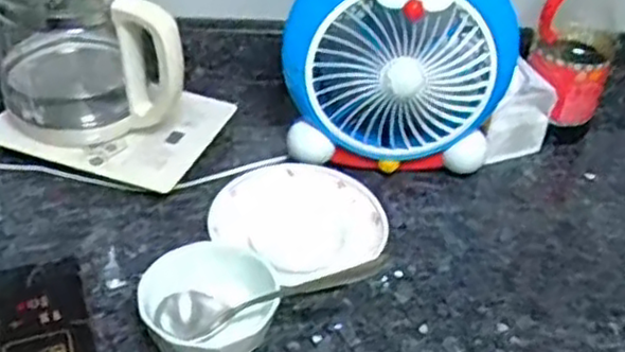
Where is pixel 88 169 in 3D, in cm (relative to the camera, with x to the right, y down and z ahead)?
(-23.2, -0.7, 80.4)

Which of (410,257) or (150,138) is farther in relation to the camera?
(150,138)

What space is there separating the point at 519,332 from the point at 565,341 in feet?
0.14

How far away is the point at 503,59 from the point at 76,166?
457mm

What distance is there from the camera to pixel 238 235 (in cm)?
73.3

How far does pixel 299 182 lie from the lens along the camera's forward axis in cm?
79.7

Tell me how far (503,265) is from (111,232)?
39.8 centimetres

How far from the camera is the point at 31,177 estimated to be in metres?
0.81

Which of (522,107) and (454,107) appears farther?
(522,107)

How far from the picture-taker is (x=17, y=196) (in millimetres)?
791

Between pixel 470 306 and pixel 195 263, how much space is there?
0.26 meters

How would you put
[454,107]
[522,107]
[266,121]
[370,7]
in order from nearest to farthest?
1. [370,7]
2. [454,107]
3. [522,107]
4. [266,121]

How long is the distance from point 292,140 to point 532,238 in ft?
0.92

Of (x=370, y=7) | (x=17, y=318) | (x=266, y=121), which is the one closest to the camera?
(x=17, y=318)

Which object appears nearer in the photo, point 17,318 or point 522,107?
point 17,318

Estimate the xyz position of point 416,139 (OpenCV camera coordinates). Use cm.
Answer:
(11.4, -4.0, 82.1)

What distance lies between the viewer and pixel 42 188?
2.635 feet

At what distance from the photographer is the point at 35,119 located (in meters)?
0.79

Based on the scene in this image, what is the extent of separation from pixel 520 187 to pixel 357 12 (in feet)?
0.96

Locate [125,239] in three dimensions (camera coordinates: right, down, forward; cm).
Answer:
(-18.3, 6.2, 75.9)

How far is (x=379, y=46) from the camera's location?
29.56 inches

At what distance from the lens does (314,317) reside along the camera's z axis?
2.292 ft

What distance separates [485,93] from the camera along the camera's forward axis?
2.616 ft
